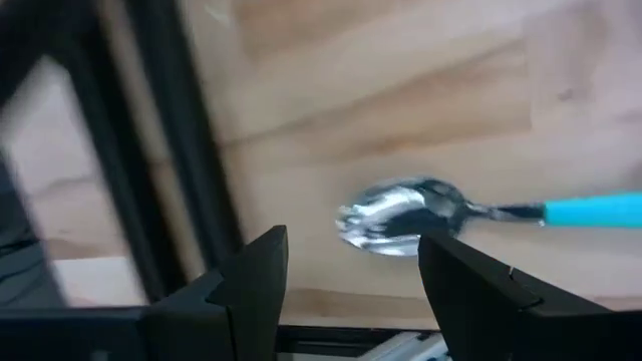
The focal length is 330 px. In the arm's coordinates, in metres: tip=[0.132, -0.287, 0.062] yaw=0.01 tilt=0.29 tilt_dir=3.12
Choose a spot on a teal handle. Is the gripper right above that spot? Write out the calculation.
Teal handle: at (605, 211)
Spot straight below the gripper: (376, 188)
Error right in the picture ≈ 0.090 m
Error up in the picture ≈ 0.002 m
Picture right, in the arm's axes = (cos(yaw), sin(yaw)) = (cos(0.01), sin(0.01)) = (1.000, 0.010)
Picture up, in the arm's axes = (-sin(yaw), cos(yaw)) = (-0.010, 1.000)
Move = error right * picture right + error up * picture up = 0.090 * (1.000, 0.010) + 0.002 * (-0.010, 1.000) = (0.090, 0.003) m
New position = tip + move = (0.132, -0.287) + (0.090, 0.003) = (0.222, -0.284) m
Distance to move = sqrt(0.090^2 + 0.003^2) = 0.090 m
Lined up (within 0.02 m)? 0.090 >= 0.02, so no
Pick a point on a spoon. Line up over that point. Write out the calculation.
Spoon: at (408, 206)
Spot straight below the gripper: (376, 188)
Error right in the picture ≈ 0.016 m
Error up in the picture ≈ -0.005 m
Picture right, in the arm's axes = (cos(yaw), sin(yaw)) = (cos(0.01), sin(0.01)) = (1.000, 0.010)
Picture up, in the arm's axes = (-sin(yaw), cos(yaw)) = (-0.010, 1.000)
Move = error right * picture right + error up * picture up = 0.016 * (1.000, 0.010) + (-0.005) * (-0.010, 1.000) = (0.016, -0.005) m
New position = tip + move = (0.132, -0.287) + (0.016, -0.005) = (0.148, -0.292) m
Distance to move = sqrt(0.016^2 + (-0.005)^2) = 0.017 m
Lined up to begin with (within 0.02 m)? 0.017 < 0.02, so yes
